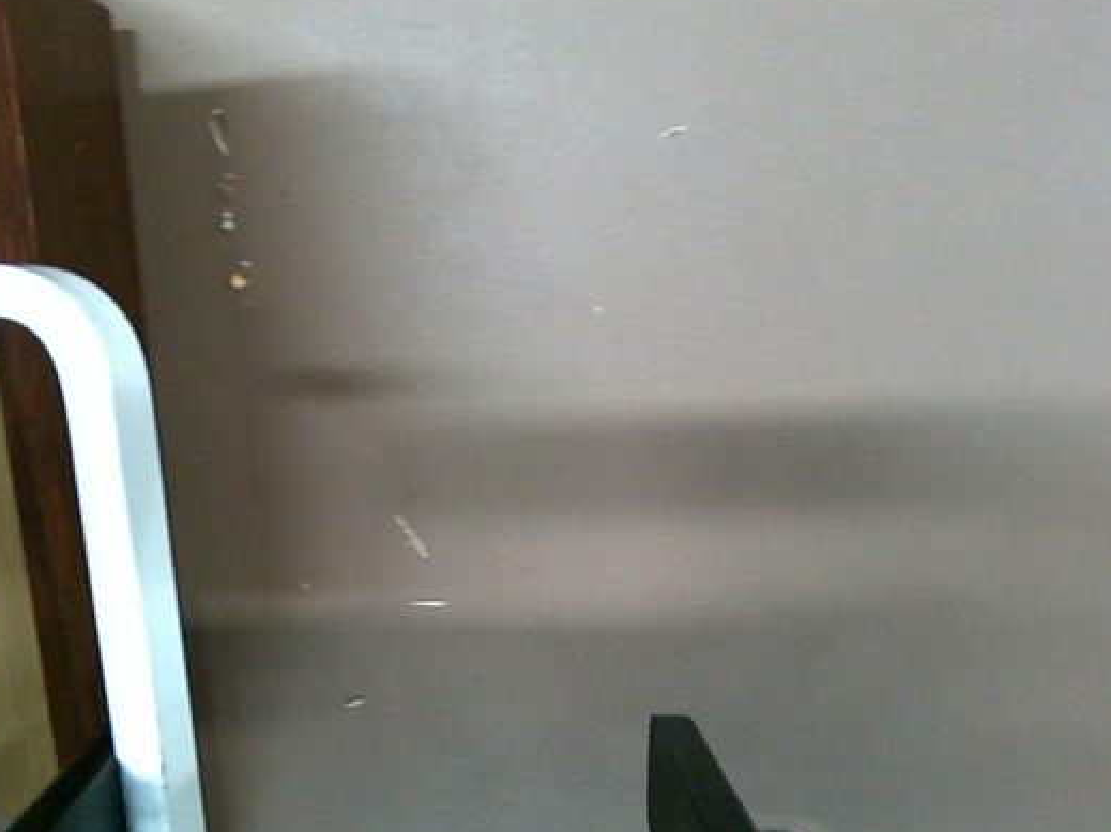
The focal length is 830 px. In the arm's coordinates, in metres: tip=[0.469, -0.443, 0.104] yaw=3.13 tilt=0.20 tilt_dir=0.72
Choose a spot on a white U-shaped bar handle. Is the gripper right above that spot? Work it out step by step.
White U-shaped bar handle: at (88, 336)
Going straight down, the gripper lands at: (476, 537)
Error right in the image ≈ -0.037 m
Error up in the image ≈ 0.083 m
Image right, in the arm's axes = (cos(yaw), sin(yaw)) = (cos(3.13), sin(3.13)) = (-1.000, 0.012)
Image up, in the arm's axes = (-sin(yaw), cos(yaw)) = (-0.012, -1.000)
Move = error right × image right + error up × image up = -0.037 × (-1.000, 0.012) + 0.083 × (-0.012, -1.000) = (0.036, -0.083) m
Target = tip + move = (0.469, -0.443) + (0.036, -0.083) = (0.505, -0.526) m
Length of the move = √(0.036² + (-0.083)²) = 0.090 m
Lined up (within 0.02 m)? 0.090 ≥ 0.02, so no
